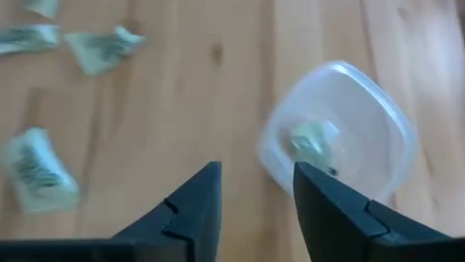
What is the length of the pale green-and-white packet at (46, 188) at its widest or tallest, whichever is longer?
[A] 0.029 m [B] 0.052 m [C] 0.166 m [D] 0.093 m
B

How broad is the pale green-and-white packet at (46, 188)?
[A] 0.033 m [B] 0.020 m
A

What is the distance between the camera and the pale green-and-white packet at (46, 188)?
[A] 0.177 m [B] 0.374 m
A

